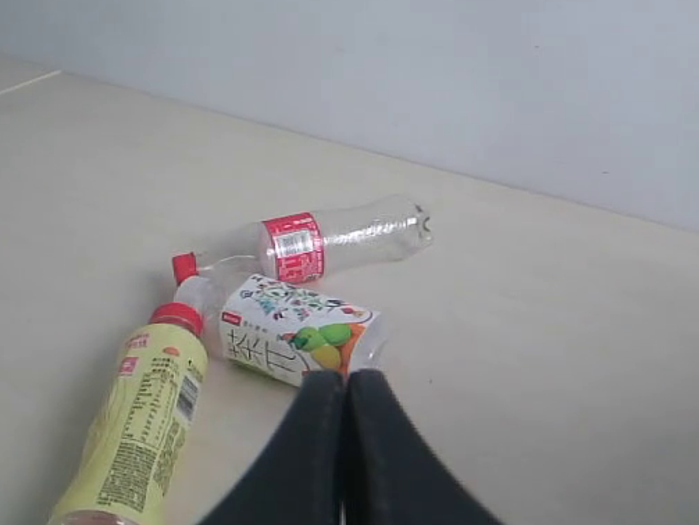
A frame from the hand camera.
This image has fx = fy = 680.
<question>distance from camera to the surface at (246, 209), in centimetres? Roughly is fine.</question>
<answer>75 cm</answer>
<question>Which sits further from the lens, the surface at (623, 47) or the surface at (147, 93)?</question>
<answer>The surface at (147, 93)</answer>
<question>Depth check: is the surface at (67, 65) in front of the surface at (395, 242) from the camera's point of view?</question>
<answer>No</answer>
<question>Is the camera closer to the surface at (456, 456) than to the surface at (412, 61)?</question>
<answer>Yes</answer>
